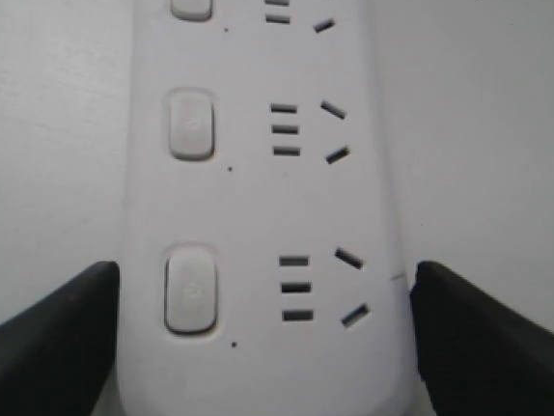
Of the spot at (280, 42) and the spot at (419, 245), the camera is closer to the spot at (280, 42).
Of the spot at (451, 144) and the spot at (233, 58), the camera is closer to the spot at (233, 58).
Of the strip near (257, 201) and the spot at (490, 253), the camera is closer to the strip near (257, 201).
Of the spot at (214, 346) and the spot at (525, 29), the camera is closer to the spot at (214, 346).
The distance from the strip near (257, 201) to the spot at (233, 58) is 4.1cm.
Straight-line distance, the spot at (280, 42) to the spot at (451, 144): 7.3cm.
